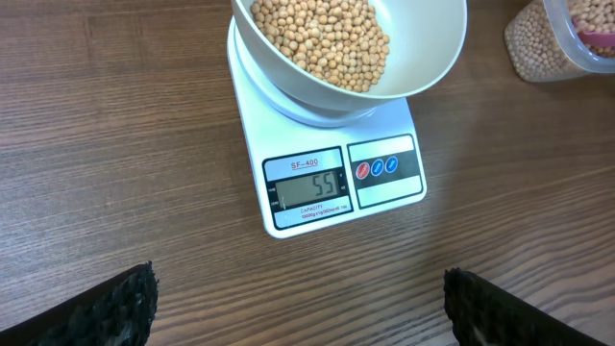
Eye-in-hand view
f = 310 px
### Say whether the bowl at column 424, row 24 is left of the gripper.
no

### In this wrist-cam shot, is the scale at column 338, row 172 right of the fingers?
yes

### How far do you have to raise or lower the gripper, in its own frame, to point straight at the bowl at column 424, row 24? Roughly is fine.
up 0.07 m

### does the display at column 302, row 190 fall within 0.068 m of gripper tips
no

### Is the gripper going to be short of the scale at column 338, row 172 even after moving 0.07 m in the direction it points?
yes

